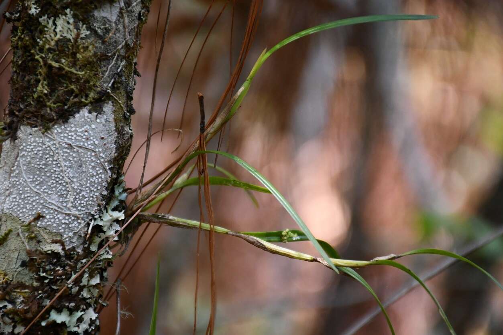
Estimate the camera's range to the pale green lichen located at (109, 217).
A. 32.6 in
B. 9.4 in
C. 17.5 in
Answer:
B
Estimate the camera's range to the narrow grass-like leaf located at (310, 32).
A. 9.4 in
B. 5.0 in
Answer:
A
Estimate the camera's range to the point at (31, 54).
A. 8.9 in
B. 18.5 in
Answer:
A
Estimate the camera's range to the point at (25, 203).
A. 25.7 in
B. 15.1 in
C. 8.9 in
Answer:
C
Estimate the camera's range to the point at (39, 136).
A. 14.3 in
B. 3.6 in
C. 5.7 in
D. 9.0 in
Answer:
D
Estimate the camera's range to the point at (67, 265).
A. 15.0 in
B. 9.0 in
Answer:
B
